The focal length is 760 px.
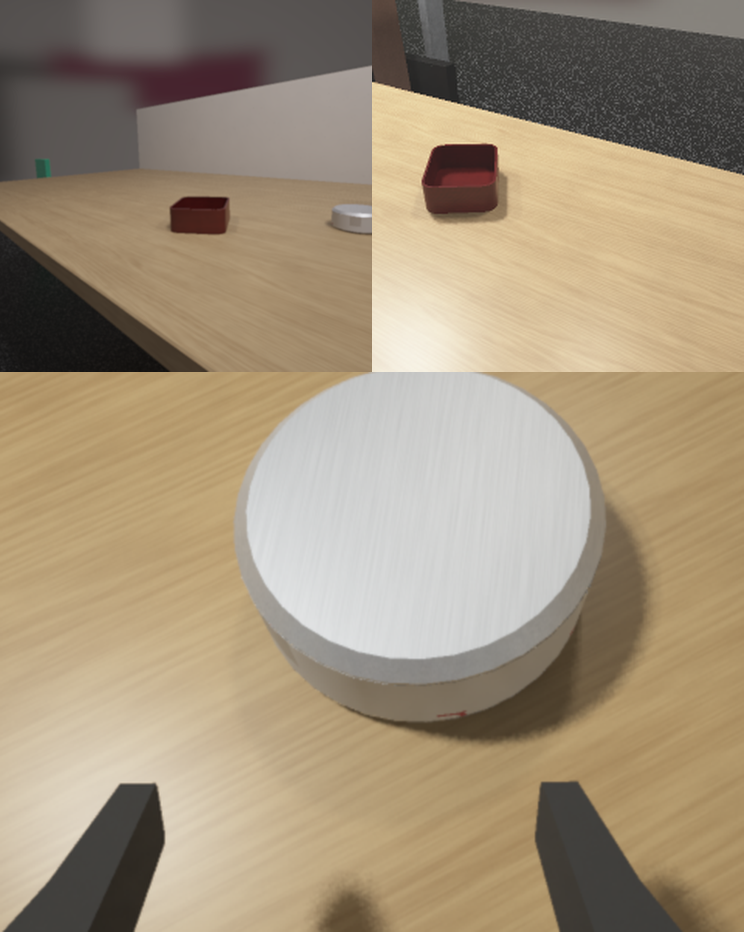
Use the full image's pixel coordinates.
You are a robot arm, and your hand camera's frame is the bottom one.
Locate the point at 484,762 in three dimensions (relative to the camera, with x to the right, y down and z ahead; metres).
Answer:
(0.027, 0.026, 0.183)

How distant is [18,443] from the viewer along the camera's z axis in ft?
0.763

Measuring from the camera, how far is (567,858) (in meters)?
0.109

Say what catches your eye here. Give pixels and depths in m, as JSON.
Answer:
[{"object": "can", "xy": [420, 539], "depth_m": 0.167}]

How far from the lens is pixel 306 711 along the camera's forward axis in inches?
7.54

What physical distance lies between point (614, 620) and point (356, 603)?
7.2 centimetres

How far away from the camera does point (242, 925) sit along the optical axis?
0.174 metres

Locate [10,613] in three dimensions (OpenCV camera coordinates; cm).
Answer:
(-10.0, -1.0, 21.0)

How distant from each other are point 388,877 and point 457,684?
0.049 m

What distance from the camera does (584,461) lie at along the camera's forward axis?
172 millimetres

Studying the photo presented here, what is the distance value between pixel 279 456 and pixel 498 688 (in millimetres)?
74

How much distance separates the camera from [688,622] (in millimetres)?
192

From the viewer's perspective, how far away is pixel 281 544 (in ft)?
0.557

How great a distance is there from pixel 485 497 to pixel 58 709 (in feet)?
0.396

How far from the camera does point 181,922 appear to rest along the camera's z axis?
0.574 ft
